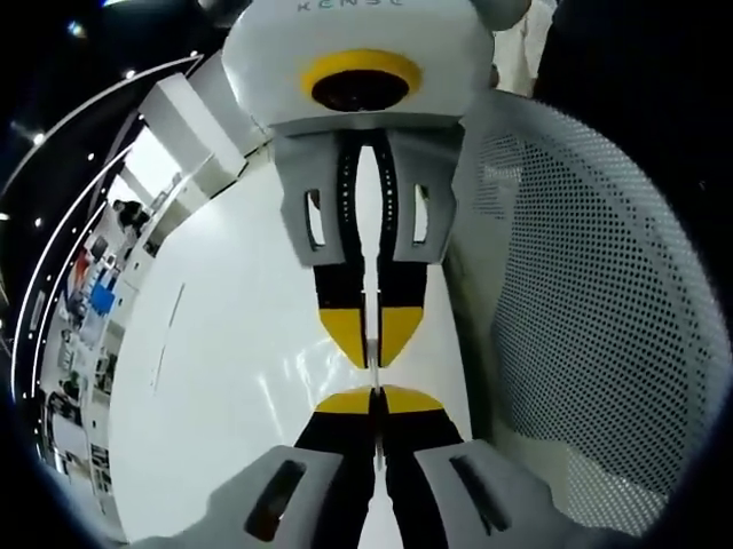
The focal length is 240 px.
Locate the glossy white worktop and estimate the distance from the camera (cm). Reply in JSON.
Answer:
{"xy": [229, 366], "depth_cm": 27.6}

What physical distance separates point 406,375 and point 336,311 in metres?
0.12

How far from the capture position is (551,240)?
0.413ft

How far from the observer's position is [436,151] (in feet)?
0.29

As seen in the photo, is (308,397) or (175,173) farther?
(175,173)

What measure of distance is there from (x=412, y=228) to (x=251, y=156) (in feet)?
16.47

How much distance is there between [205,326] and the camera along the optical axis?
34.5cm

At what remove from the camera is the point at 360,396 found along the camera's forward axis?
95 millimetres

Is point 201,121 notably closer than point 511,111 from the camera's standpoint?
No

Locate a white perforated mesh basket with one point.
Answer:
(596, 297)

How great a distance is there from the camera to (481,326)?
0.667ft

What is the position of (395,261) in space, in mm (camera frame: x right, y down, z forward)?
(10, -7, 110)

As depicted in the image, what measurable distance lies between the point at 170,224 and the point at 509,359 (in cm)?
349.4

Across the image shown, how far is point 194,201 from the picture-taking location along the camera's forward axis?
238.3 cm

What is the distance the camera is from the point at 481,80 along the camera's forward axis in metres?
0.04

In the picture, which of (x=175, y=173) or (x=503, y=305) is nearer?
(x=503, y=305)

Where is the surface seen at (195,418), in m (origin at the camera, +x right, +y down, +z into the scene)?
(-0.268, 0.214, 0.244)

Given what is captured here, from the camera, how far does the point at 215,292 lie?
1.268 feet

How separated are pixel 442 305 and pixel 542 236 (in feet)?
0.38
